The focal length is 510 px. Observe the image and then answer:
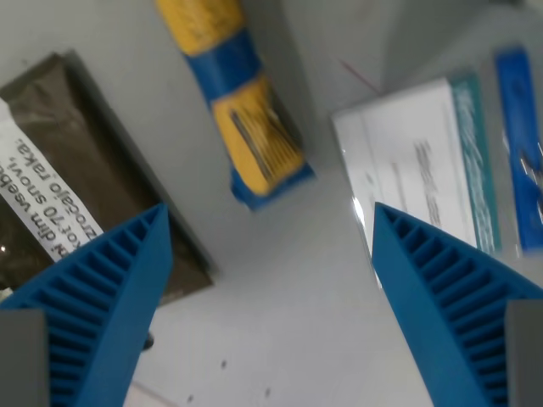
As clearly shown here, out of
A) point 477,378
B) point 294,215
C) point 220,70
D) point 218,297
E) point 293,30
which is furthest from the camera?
point 218,297

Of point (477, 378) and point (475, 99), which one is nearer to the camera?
point (477, 378)

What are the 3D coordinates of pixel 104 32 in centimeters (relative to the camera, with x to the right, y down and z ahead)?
(-8.0, -8.4, 24.5)

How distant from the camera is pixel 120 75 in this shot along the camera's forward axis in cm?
25.3

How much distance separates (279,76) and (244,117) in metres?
0.04

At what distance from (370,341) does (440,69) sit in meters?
0.17

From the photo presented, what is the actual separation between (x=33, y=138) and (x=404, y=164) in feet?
0.62

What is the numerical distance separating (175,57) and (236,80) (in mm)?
45

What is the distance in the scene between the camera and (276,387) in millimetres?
334

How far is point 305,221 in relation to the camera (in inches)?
11.25

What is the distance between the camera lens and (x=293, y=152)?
24.6 cm

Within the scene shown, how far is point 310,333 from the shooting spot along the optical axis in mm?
317

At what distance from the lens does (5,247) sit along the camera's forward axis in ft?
0.92

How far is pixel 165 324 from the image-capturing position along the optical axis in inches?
12.39

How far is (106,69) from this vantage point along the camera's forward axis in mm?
252

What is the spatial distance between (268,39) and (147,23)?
57 millimetres

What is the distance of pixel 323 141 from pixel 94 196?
0.12 metres

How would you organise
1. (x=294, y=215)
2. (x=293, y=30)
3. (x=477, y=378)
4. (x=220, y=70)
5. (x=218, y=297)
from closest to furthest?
(x=477, y=378) → (x=220, y=70) → (x=293, y=30) → (x=294, y=215) → (x=218, y=297)

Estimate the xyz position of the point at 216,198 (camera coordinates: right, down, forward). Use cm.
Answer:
(-3.1, -0.5, 28.0)

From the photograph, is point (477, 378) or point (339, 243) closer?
point (477, 378)

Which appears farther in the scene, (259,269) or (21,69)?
(259,269)

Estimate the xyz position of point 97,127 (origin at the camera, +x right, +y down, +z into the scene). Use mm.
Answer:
(-88, -41, 258)

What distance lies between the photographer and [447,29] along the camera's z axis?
0.799 ft
